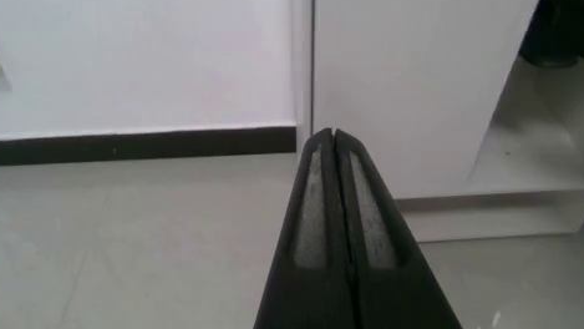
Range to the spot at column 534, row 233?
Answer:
60.2 cm or so.
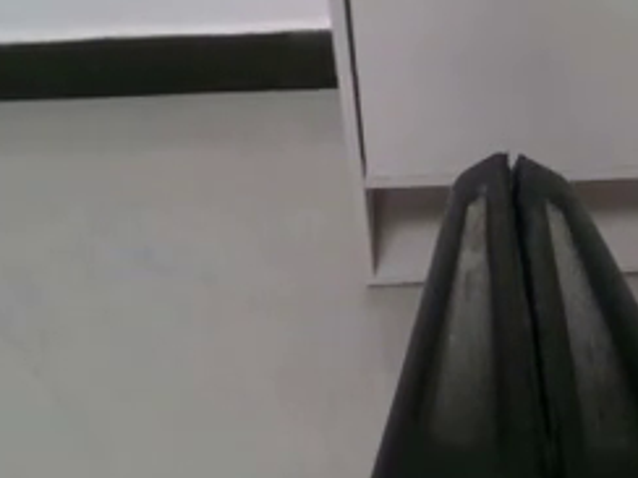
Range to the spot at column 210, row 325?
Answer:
59.0 cm or so.
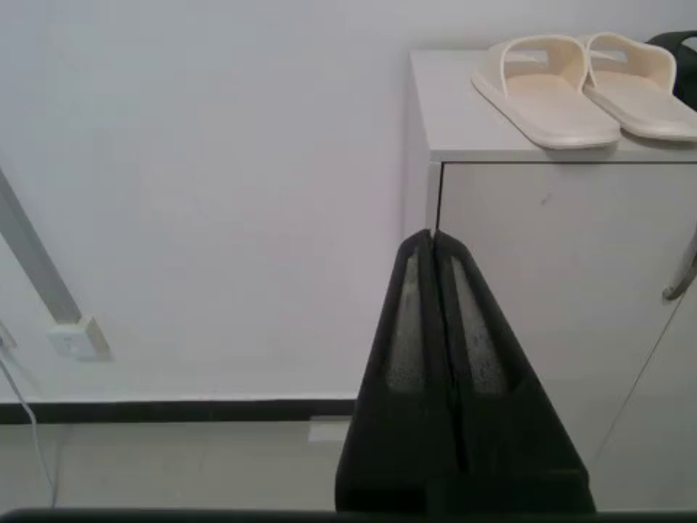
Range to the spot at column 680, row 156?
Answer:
27.1 cm or so.
